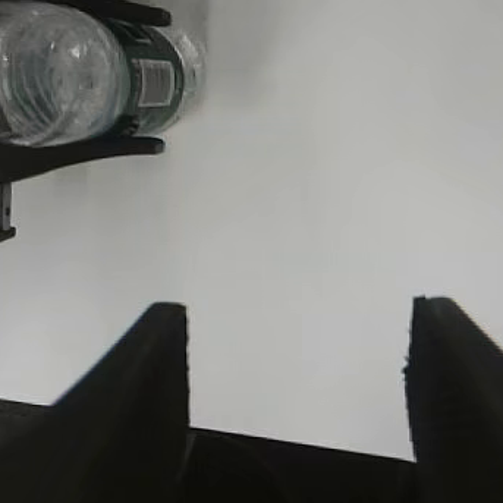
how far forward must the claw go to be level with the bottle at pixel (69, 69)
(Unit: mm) Close to 184 mm.
